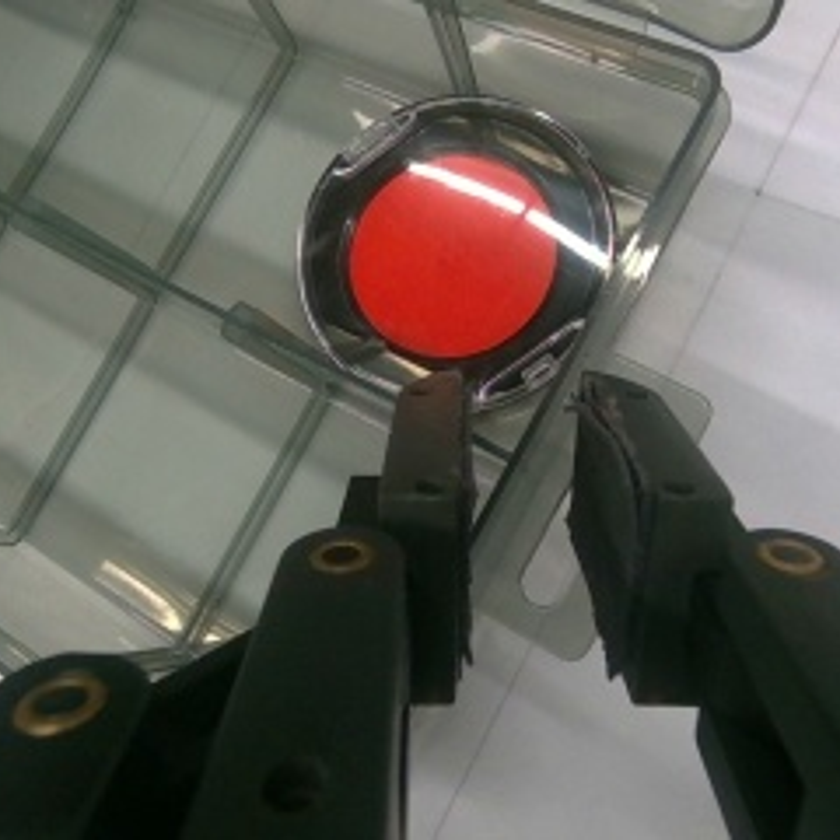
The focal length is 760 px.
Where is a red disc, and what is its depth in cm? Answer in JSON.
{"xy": [453, 243], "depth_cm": 14.3}
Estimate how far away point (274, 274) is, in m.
0.162
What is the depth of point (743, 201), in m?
0.145
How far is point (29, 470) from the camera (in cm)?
16.6
